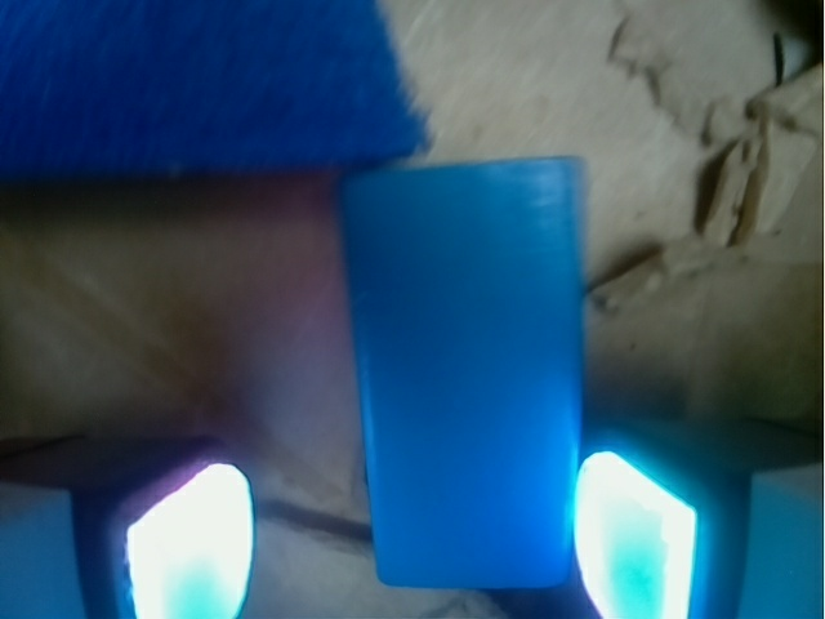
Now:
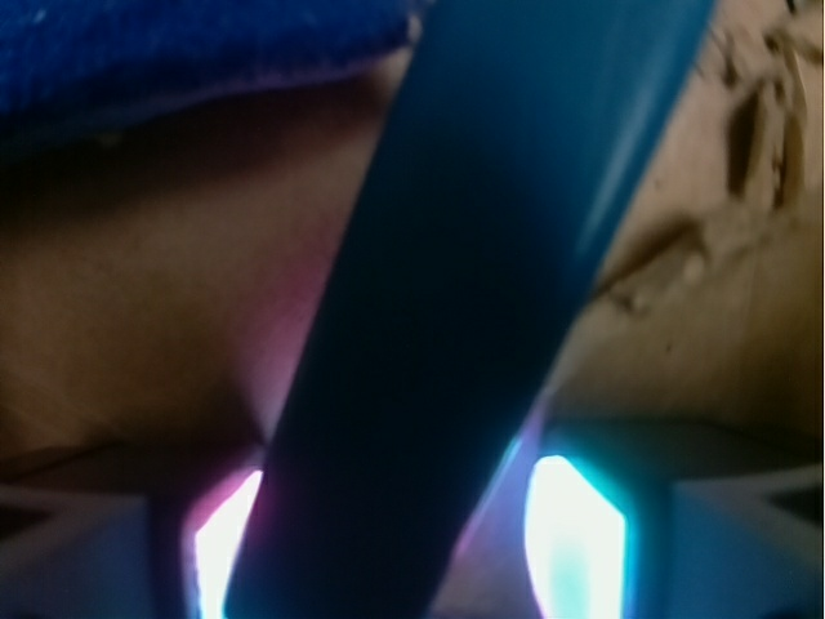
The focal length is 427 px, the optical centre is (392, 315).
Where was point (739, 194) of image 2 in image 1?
[700, 230]
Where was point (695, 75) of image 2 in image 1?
[680, 133]
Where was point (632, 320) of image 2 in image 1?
[604, 316]
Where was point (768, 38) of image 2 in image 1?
[749, 108]
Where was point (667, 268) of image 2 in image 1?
[634, 280]
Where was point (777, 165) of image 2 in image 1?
[737, 211]
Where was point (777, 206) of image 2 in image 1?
[731, 244]
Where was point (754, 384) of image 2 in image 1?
[699, 385]
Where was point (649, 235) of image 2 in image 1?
[626, 253]
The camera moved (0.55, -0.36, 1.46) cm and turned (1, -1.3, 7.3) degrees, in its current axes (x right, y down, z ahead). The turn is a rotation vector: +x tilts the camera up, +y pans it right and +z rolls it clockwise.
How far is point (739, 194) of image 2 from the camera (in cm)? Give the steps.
Same point in image 1: (700, 230)
Lens distortion: too large to triangulate
Depth by eye ≈ 5.1 cm
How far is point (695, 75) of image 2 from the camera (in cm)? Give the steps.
Same point in image 1: (680, 133)
Lens distortion: too large to triangulate
Depth by eye ≈ 4.8 cm
